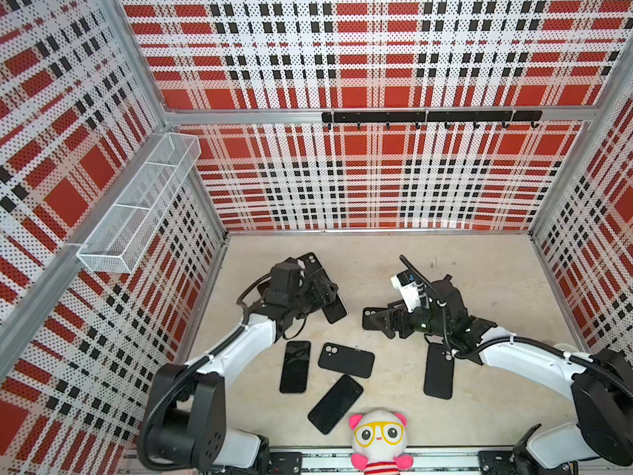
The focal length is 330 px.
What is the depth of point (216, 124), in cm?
94.4
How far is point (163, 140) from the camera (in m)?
0.871
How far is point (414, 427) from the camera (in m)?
0.813
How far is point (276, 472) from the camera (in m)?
0.739
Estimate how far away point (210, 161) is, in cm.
104.0
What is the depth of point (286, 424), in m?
0.827
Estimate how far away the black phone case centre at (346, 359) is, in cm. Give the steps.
Opposite edges: (319, 353), (373, 365)
Physical size ~ 15.3 cm
Size in the image = sqrt((373 - 319)**2 + (365 - 353)**2) = 55 px
Depth = focal length * physical size / size in the image = 330 * 15.3 / 55 = 91.8 cm
